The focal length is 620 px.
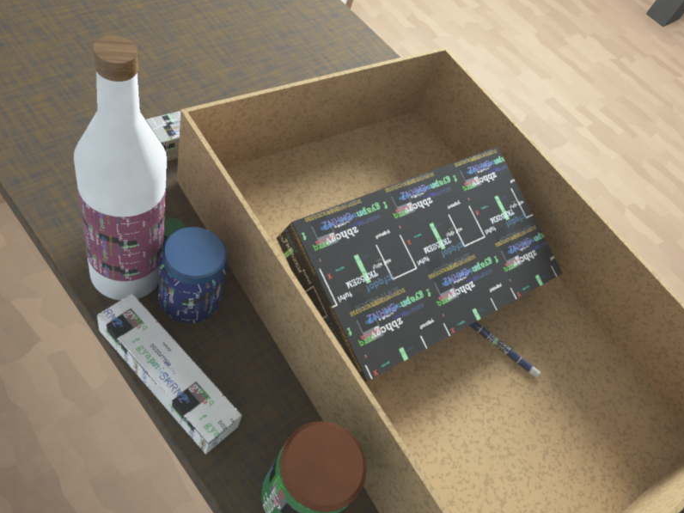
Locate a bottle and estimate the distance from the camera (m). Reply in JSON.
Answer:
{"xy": [120, 180], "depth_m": 0.515}

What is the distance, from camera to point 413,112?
0.959 meters

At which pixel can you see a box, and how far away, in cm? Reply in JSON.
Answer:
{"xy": [418, 259], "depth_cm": 69.3}

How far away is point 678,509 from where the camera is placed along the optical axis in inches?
22.08

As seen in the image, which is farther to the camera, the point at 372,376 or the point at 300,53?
the point at 300,53

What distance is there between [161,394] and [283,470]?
0.163m

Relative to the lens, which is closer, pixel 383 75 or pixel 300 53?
pixel 383 75

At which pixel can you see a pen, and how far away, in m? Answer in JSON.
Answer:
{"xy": [505, 349], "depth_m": 0.744}

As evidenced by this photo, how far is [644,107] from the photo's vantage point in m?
2.538

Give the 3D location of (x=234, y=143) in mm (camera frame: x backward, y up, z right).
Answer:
(-770, 141, -134)

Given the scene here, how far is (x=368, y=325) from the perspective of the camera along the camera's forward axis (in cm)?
64.4

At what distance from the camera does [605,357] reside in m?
0.787

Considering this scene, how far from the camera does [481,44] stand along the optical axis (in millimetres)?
2497

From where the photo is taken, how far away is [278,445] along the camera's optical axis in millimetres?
623

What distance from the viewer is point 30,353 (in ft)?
4.485

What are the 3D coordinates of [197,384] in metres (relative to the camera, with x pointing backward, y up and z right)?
(-0.600, -0.124, -0.140)

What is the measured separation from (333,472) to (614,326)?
462mm

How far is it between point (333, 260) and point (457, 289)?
15.3cm

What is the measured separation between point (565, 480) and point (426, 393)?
0.578ft

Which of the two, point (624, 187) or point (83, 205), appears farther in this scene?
point (624, 187)
